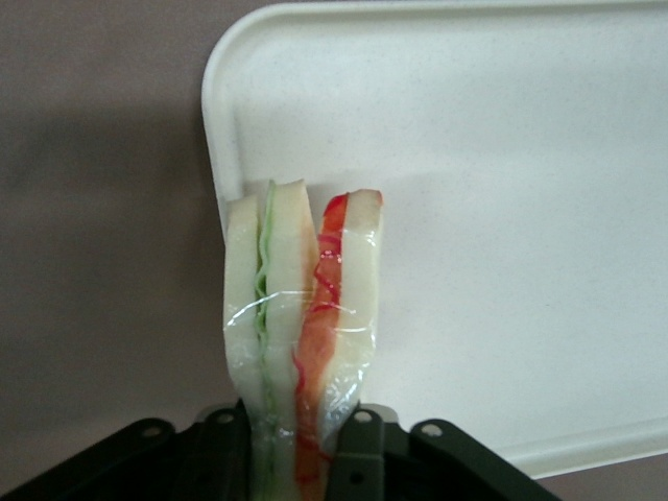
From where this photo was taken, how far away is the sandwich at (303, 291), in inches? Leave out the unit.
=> 4.6
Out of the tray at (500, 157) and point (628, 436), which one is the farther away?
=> point (628, 436)
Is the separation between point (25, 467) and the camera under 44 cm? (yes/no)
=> yes
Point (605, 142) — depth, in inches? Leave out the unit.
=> 7.5
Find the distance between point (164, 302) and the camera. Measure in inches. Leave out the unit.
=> 7.3
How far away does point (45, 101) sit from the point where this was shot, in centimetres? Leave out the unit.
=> 14.8
